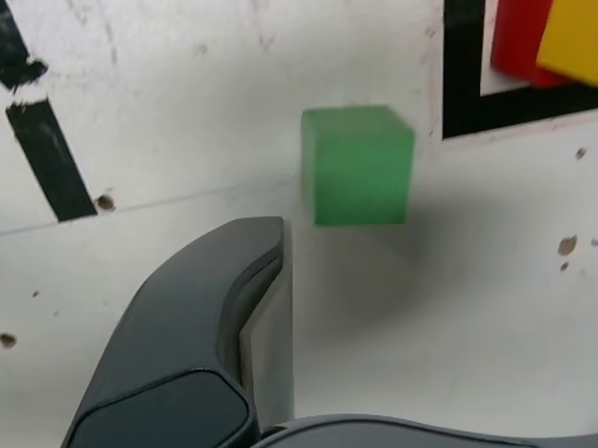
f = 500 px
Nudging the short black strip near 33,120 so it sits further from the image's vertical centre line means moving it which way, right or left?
left
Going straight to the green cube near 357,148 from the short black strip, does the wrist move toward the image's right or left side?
right
